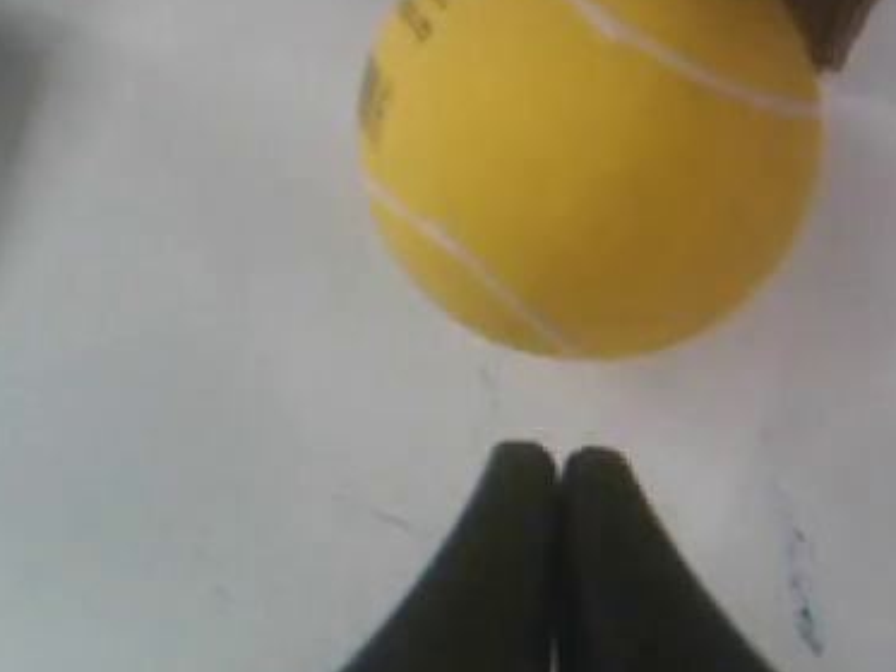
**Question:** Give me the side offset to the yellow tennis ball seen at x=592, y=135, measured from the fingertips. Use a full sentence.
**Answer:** For the fingers to line up with the yellow tennis ball seen at x=592, y=135, the hand should shift 0.004 meters to the right.

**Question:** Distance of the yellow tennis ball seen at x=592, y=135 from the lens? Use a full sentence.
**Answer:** The distance from the camera to the yellow tennis ball seen at x=592, y=135 is 0.125 meters.

